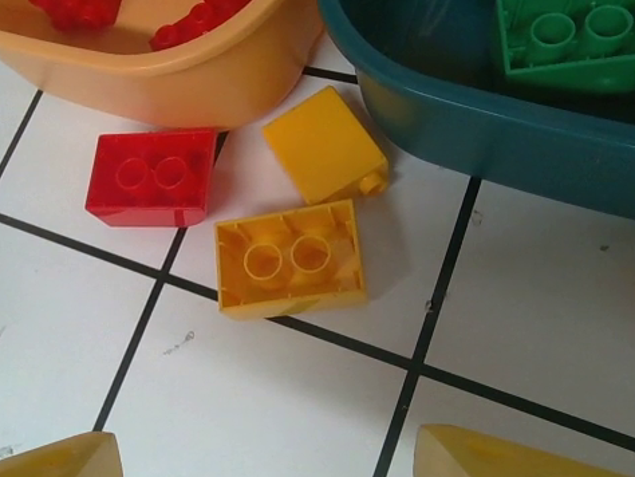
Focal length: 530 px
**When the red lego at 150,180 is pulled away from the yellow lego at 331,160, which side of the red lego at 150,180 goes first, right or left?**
Left

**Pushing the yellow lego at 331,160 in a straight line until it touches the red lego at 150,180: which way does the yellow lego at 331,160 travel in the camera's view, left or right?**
Left

